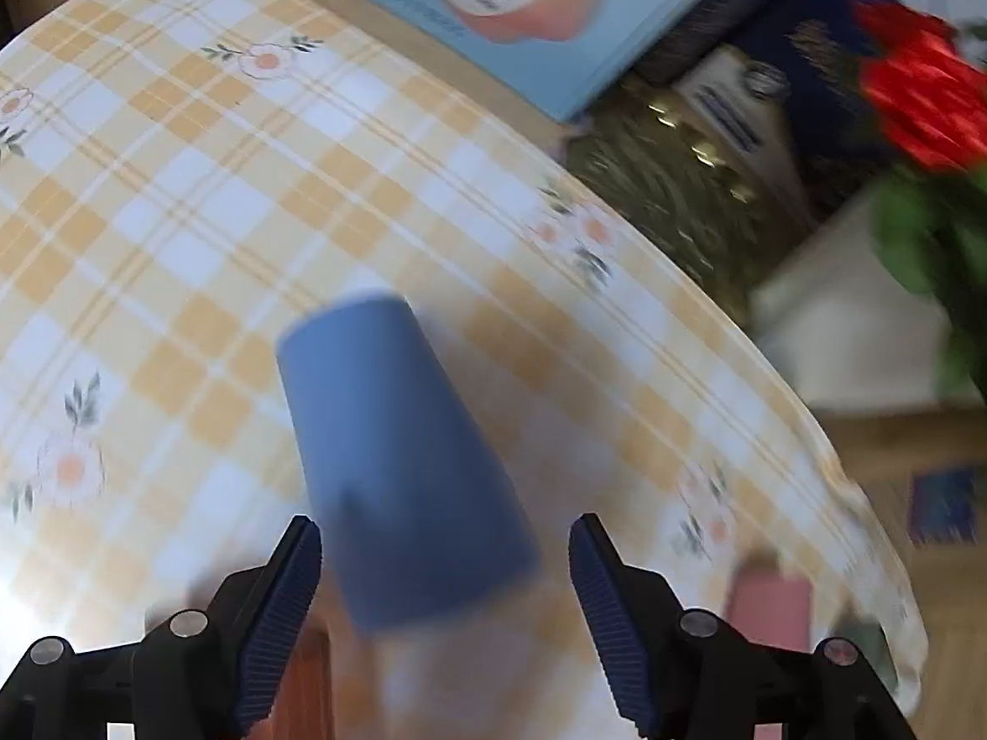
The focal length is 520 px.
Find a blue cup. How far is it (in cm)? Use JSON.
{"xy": [425, 530], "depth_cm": 14.5}
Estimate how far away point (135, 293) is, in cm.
18.9
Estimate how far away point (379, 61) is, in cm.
26.0
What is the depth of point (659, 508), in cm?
27.0
